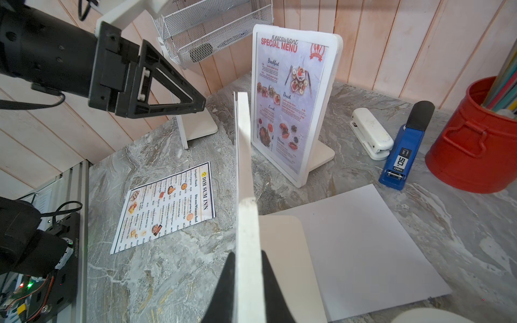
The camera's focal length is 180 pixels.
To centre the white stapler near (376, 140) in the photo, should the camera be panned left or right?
Right.

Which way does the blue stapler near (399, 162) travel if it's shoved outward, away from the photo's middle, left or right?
Right.

